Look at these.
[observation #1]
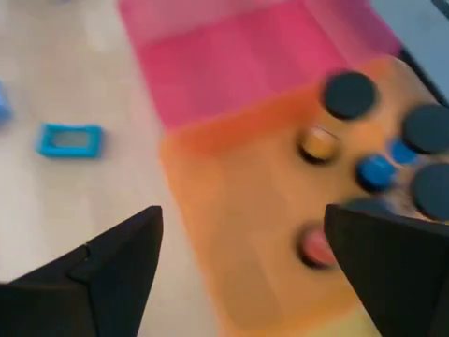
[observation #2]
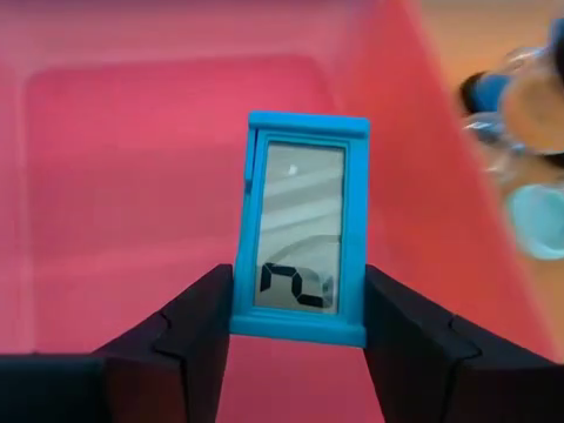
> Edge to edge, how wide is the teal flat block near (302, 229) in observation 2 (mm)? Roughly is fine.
My estimate is 32 mm.
